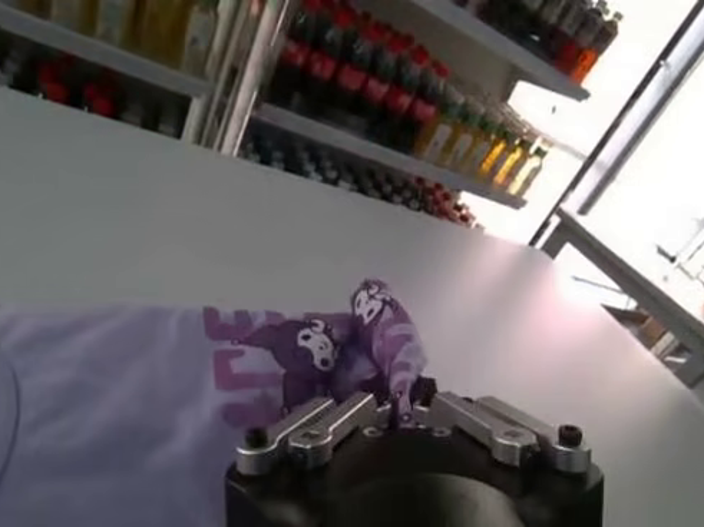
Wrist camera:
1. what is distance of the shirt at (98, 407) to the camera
222 mm
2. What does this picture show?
It shows a gripper pinching a purple printed cloth on a light-coloured table, with shelves of bottles in the background.
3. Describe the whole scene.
A gripper holds up part of a purple cloth printed with cartoon figures, which lies on a pale tabletop. Behind the table are shelves lined with rows of drink bottles. Bright light comes in from the right side.
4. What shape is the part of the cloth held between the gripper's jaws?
It is bunched up into a narrow, upright fold.
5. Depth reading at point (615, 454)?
412 mm
